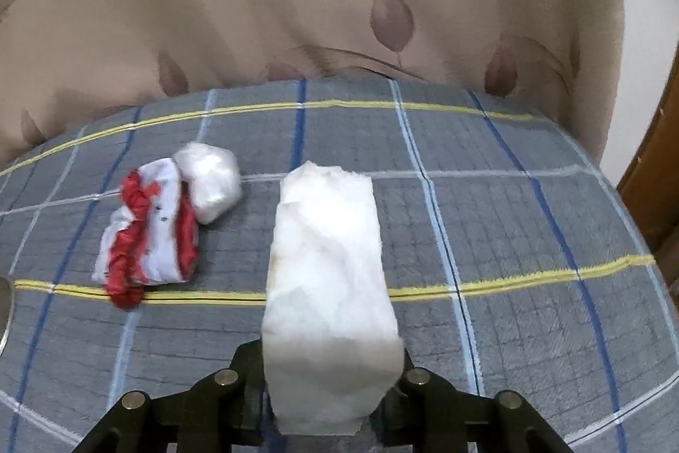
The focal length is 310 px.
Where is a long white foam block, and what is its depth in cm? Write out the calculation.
Location: (331, 342)
Edges: (266, 298), (388, 298)
Apparent size = 388 - 266 = 122 px
Real size ≈ 2.7 cm
Distance from the camera = focal length * real size / apparent size = 310 * 2.7 / 122 = 6.9 cm
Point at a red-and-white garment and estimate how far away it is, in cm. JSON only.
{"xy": [149, 244], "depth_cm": 18.2}
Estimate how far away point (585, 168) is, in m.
0.234
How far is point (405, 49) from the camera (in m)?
0.313
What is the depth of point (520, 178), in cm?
23.5
